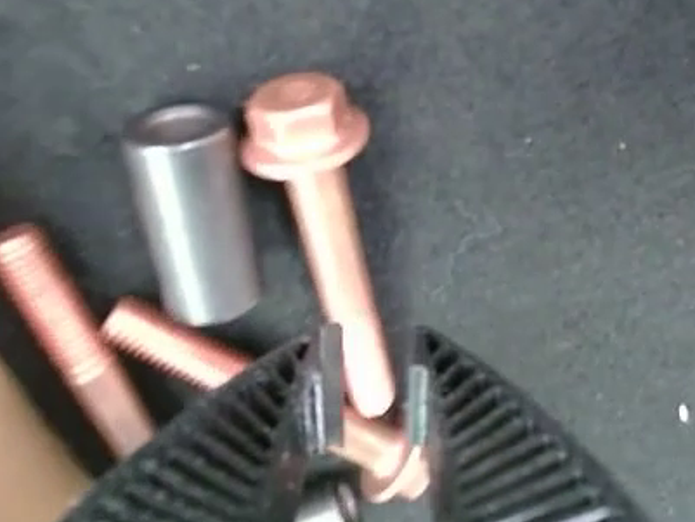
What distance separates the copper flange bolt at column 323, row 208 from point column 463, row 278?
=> The distance is about 3.7 cm.
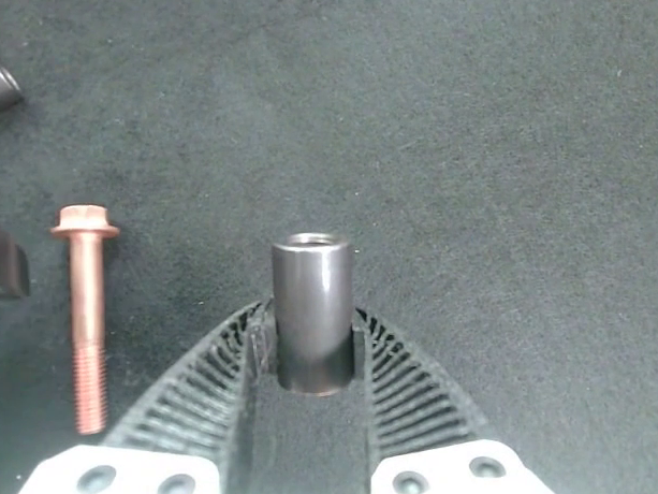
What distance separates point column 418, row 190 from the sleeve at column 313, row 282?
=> The distance is about 9.0 cm.
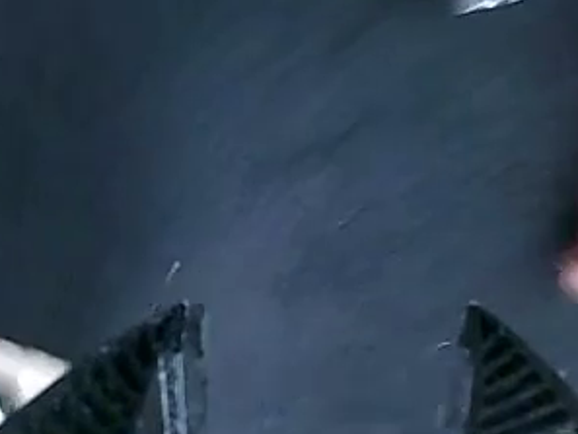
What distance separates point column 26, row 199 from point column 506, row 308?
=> The distance is about 12.5 cm.
